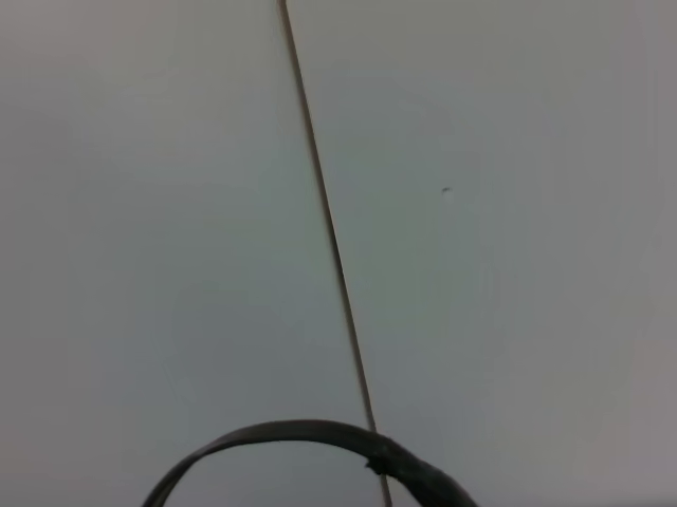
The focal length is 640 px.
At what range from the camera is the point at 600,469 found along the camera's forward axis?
1.287 ft

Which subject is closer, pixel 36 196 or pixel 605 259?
pixel 605 259

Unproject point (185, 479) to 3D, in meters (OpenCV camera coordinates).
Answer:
(-0.116, 0.163, 0.467)

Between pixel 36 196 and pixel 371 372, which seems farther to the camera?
pixel 36 196

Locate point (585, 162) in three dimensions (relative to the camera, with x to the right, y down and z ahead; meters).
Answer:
(0.136, -0.053, 0.366)

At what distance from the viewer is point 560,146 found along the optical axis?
14.46 inches

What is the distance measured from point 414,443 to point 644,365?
148 millimetres

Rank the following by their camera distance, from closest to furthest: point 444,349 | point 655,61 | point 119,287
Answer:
1. point 655,61
2. point 444,349
3. point 119,287

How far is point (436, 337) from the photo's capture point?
0.403 meters

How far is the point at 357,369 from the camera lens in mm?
422

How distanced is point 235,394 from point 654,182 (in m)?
0.297

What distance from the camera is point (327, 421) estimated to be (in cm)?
43.3

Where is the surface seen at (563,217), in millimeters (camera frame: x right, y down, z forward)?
(126, -22, 373)

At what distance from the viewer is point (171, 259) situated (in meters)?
0.446

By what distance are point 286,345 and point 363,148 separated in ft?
0.466

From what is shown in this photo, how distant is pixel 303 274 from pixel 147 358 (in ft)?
0.447

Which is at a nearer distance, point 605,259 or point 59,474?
point 605,259

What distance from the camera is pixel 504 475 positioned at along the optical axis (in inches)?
16.03

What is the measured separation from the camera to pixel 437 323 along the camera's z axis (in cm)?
40.2

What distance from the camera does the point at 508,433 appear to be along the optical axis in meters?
0.402

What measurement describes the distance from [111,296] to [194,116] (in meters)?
0.144

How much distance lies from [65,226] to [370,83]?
0.803 ft

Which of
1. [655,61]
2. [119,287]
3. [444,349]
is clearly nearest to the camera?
[655,61]
